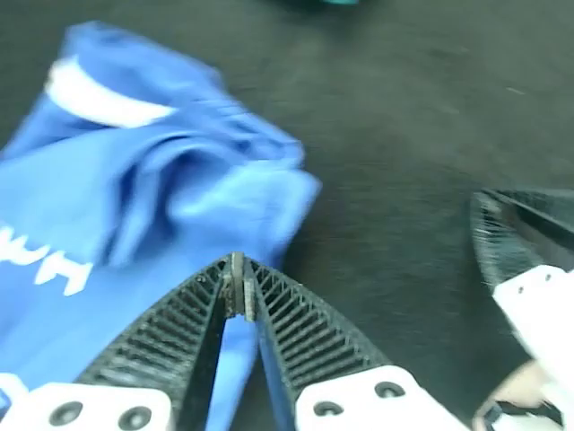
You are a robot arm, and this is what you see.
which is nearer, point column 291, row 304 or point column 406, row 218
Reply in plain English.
point column 291, row 304
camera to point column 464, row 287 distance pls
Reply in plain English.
It's 214 millimetres away.
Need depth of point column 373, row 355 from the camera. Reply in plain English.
Somewhere near 90 millimetres.
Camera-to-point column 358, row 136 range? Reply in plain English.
That's 214 millimetres.
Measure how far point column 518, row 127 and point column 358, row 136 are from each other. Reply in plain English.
Around 82 millimetres.
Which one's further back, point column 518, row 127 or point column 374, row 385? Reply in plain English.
It's point column 518, row 127.
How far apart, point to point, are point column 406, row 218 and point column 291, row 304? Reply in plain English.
That's roughly 128 millimetres.
